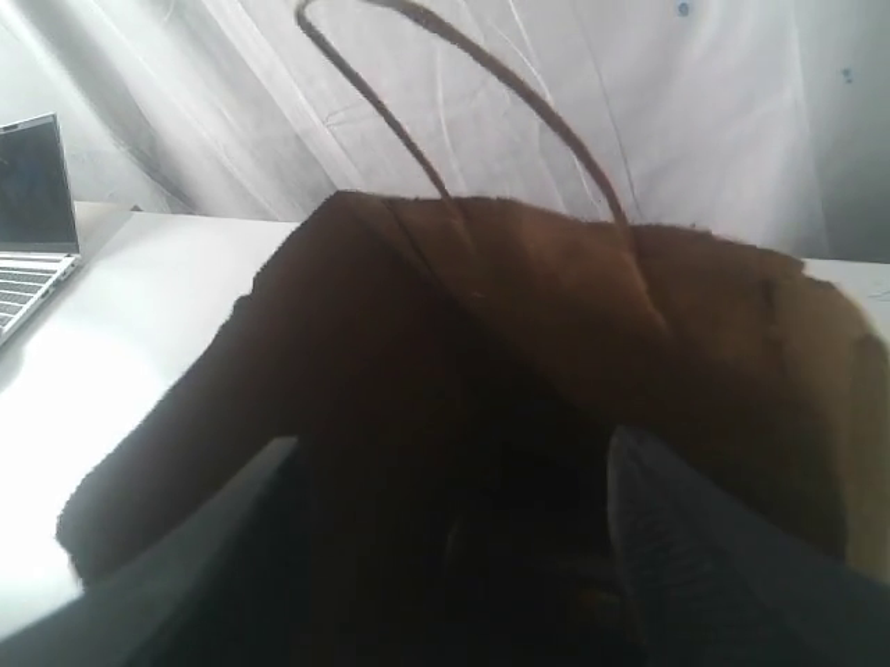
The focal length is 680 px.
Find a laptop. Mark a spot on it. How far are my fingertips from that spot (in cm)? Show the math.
Where the fingertips would meet: at (440, 485), depth: about 12.0 cm
Laptop: at (38, 232), depth: about 98.9 cm
Ahead = object depth - fingertip depth = 98.9 - 12.0 = 86.9 cm
Right of the fingertips: about -57.9 cm
Down from the fingertips: about -13.3 cm
Straight-line distance = sqrt(ahead^2 + right^2 + down^2) = sqrt(86.9^2 + (-57.9)^2 + (-13.3)^2) = 105.3 cm
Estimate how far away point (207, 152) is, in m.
0.992
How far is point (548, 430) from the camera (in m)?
0.347
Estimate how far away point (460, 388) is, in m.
0.354
